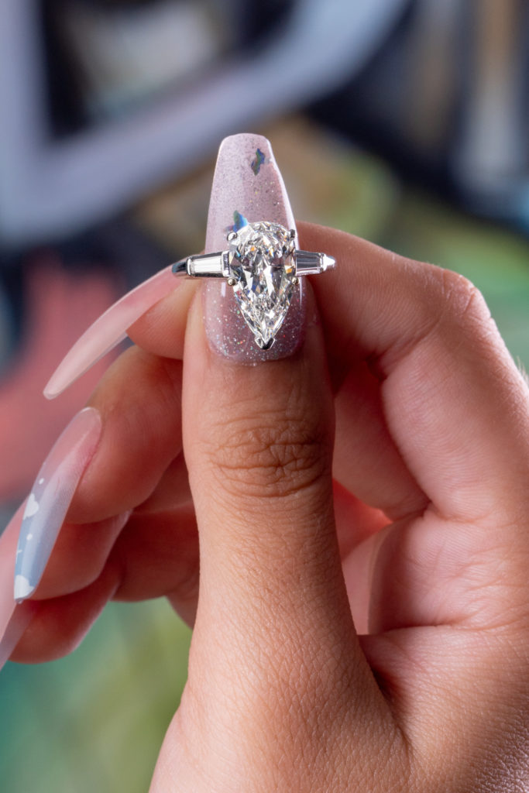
Prompt: For a two-finger grasp, how wide is the polished metal setting at (259, 272)? Use inches. Answer in JSON.
Response: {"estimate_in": 0.8}

Prompt: The polished metal setting at (259, 272) and the nude nail at (229, 213): distance? Use inches. Answer in JSON.
Response: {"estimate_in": 0.5}

Prompt: The nude nail at (229, 213) — how wide is it in reality? Use inches. Answer in JSON.
Response: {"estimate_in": 0.5}

